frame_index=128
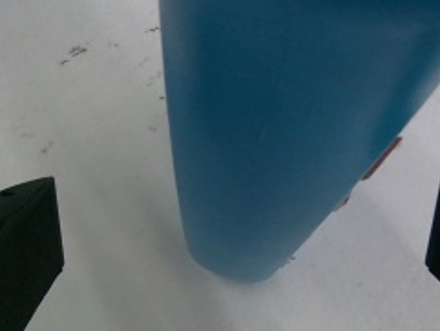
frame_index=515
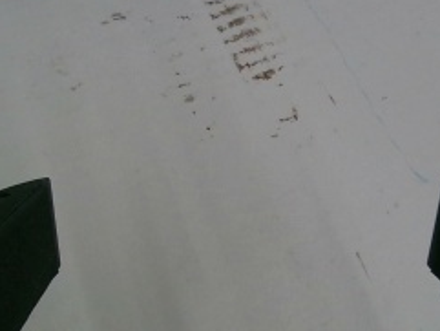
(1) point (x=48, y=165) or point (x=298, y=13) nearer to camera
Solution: Closer: point (x=48, y=165)
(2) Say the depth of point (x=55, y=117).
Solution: The depth is 0.224 m.
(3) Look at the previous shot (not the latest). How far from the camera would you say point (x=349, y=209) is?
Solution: I'd say 0.185 m.
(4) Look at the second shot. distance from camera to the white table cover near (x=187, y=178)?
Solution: Approximately 0.227 m.
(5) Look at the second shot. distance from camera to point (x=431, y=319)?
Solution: About 0.225 m.
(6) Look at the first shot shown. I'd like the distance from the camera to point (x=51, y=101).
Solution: It's 0.203 m away.
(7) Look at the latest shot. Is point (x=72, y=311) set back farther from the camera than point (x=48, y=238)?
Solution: Yes
